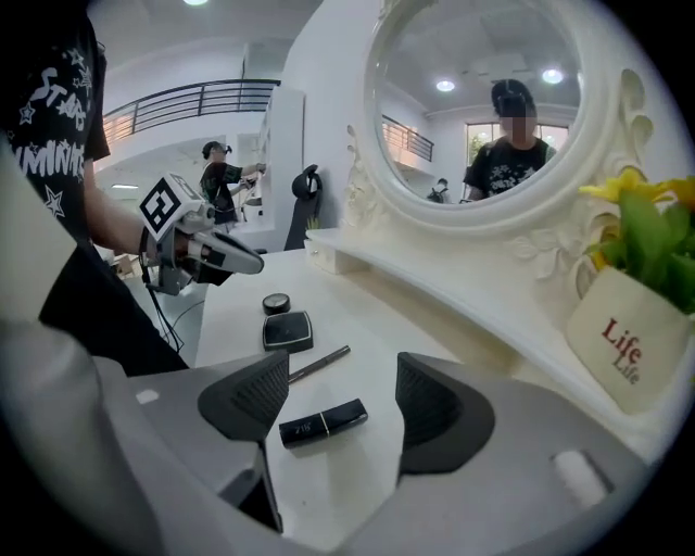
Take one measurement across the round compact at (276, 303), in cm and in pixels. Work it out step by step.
Actual size ~ 4.7 cm
Edge pixels: (262, 306), (289, 301)
Size in pixels = sqrt((289 - 262)**2 + (306 - 301)**2) = 27 px
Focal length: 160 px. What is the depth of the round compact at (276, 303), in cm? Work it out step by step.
Depth = focal length * actual size / size in pixels = 160 * 4.7 / 27 = 27.9 cm
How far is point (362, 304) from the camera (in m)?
0.30
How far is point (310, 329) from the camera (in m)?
0.21
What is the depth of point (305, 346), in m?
0.20
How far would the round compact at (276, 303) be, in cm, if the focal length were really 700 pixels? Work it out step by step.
Depth = focal length * actual size / size in pixels = 700 * 4.7 / 27 = 121.9 cm
